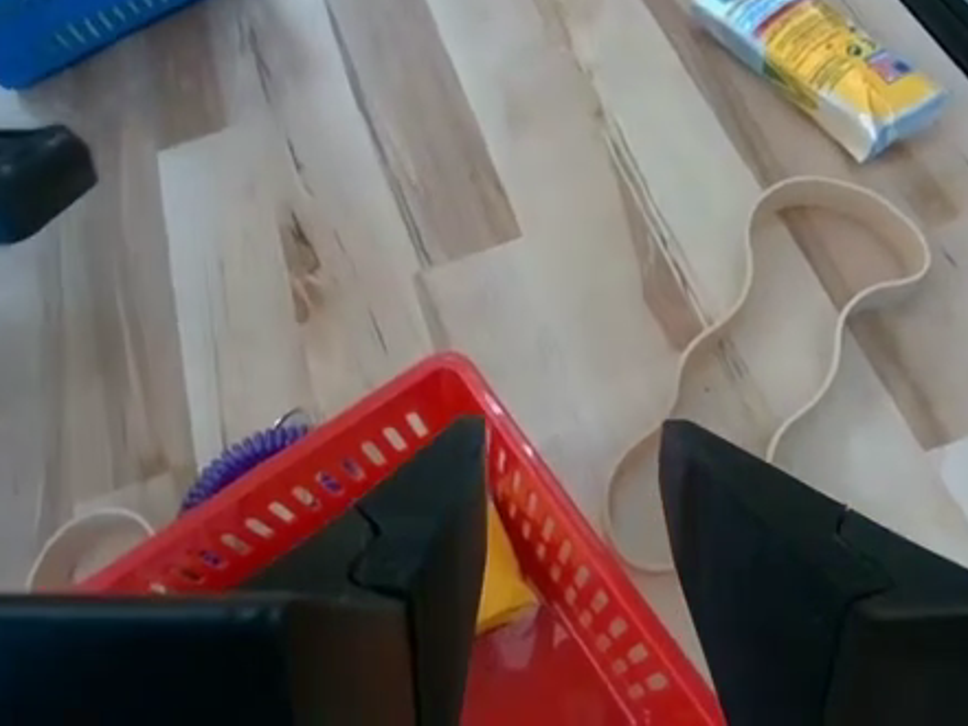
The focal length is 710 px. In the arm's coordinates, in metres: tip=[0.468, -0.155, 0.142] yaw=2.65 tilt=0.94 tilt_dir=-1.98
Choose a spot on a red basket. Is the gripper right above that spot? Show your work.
Red basket: pixel (587, 667)
Going straight down, the gripper lands at: (583, 566)
Offset right in the picture ≈ -0.001 m
Offset up in the picture ≈ -0.013 m
Picture right, in the arm's axes = (cos(yaw), sin(yaw)) = (cos(2.65), sin(2.65)) = (-0.882, 0.472)
Picture up, in the arm's axes = (-sin(yaw), cos(yaw)) = (-0.472, -0.882)
Move = offset right · picture right + offset up · picture up = -0.001 · (-0.882, 0.472) + (-0.013) · (-0.472, -0.882) = (0.007, 0.011) m
Target = tip + move = (0.468, -0.155) + (0.007, 0.011) = (0.475, -0.144) m
Distance to move = √(0.007² + 0.011²) = 0.013 m
Lined up (within 0.02 m)? 0.013 < 0.02, so yes
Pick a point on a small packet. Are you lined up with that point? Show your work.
Small packet: pixel (846, 80)
Going straight down, the gripper lands at: (583, 566)
Offset right in the picture ≈ 0.104 m
Offset up in the picture ≈ 0.169 m
Picture right, in the arm's axes = (cos(yaw), sin(yaw)) = (cos(2.65), sin(2.65)) = (-0.882, 0.472)
Picture up, in the arm's axes = (-sin(yaw), cos(yaw)) = (-0.472, -0.882)
Move = offset right · picture right + offset up · picture up = 0.104 · (-0.882, 0.472) + 0.169 · (-0.472, -0.882) = (-0.171, -0.100) m
Target = tip + move = (0.468, -0.155) + (-0.171, -0.100) = (0.297, -0.255) m
Distance to move = √((-0.171)² + (-0.100)²) = 0.198 m
Lined up (within 0.02 m)? 0.198 ≥ 0.02, so no
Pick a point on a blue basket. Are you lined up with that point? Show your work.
Blue basket: pixel (47, 5)
Going straight down, the gripper lands at: (583, 566)
Offset right in the picture ≈ -0.214 m
Offset up in the picture ≈ 0.241 m
Picture right, in the arm's axes = (cos(yaw), sin(yaw)) = (cos(2.65), sin(2.65)) = (-0.882, 0.472)
Picture up, in the arm's axes = (-sin(yaw), cos(yaw)) = (-0.472, -0.882)
Move = offset right · picture right + offset up · picture up = -0.214 · (-0.882, 0.472) + 0.241 · (-0.472, -0.882) = (0.075, -0.314) m
Target = tip + move = (0.468, -0.155) + (0.075, -0.314) = (0.543, -0.469) m
Distance to move = √(0.075² + (-0.314)²) = 0.323 m
Lined up (within 0.02 m)? 0.323 ≥ 0.02, so no
